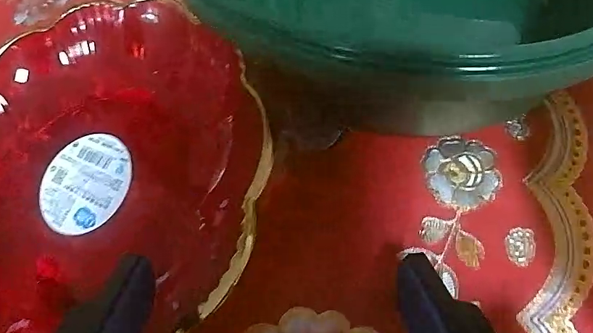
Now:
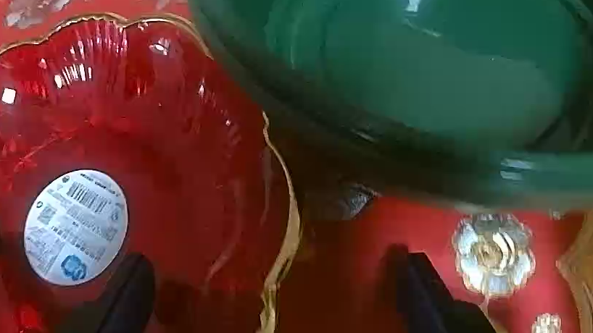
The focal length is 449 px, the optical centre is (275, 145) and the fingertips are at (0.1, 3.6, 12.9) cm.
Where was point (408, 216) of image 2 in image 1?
[379, 146]
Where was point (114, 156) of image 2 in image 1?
[117, 119]
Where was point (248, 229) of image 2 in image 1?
[231, 164]
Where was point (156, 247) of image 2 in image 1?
[156, 192]
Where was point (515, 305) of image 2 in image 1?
[486, 218]
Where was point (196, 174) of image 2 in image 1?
[187, 124]
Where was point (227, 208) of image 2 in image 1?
[214, 149]
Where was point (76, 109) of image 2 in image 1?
[82, 83]
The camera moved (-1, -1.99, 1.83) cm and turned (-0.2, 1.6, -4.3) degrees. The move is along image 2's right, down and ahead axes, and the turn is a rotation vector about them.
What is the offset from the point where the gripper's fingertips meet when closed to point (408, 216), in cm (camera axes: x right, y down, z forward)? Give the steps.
Same point in image 1: (379, 146)
Lens distortion: small
With the camera's turn undone = (379, 146) rotated by (0.2, -1.6, 4.3) degrees = (366, 152)
Parallax in y = 152 − 216 = -64 px
Pixels from centre = 152 − 145 = 7 px
Depth = (focal length × move down − pixels from centre × move ahead) ÷ parallax = (449 × (-1.99) − 7 × 1.83) ÷ (-64) = (-893.51 − 12.81) ÷ (-64) = -906.32 ÷ (-64) = 14.2 cm
Right of the camera ≈ 4.4 cm
Down from the camera ≈ 2.4 cm
From the fingertips = (right, down, depth) − fingertips = (4.4, 2.4, 14.2) − (0.1, 3.6, 12.9) = (4.3, -1.2, 1.3) cm
Between the fingers? no
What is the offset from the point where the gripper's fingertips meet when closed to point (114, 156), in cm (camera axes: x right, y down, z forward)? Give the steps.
Same point in image 1: (117, 119)
Lens distortion: small
With the camera's turn undone = (117, 119) rotated by (0.2, -1.6, 4.3) degrees = (105, 105)
Parallax in y = 105 − 156 = -51 px
Pixels from centre = 105 − 145 = -40 px
Depth = (focal length × move down − pixels from centre × move ahead) ÷ parallax = (449 × (-1.99) − (-40) × 1.83) ÷ (-51) = (-893.51 − (-73.2)) ÷ (-51) = -820.31 ÷ (-51) = 16.1 cm
Right of the camera ≈ -6.1 cm
Down from the camera ≈ 0.4 cm
From the fingertips = (right, down, depth) − fingertips = (-6.1, 0.4, 16.1) − (0.1, 3.6, 12.9) = (-6.2, -3.2, 3.2) cm
Between the fingers? no
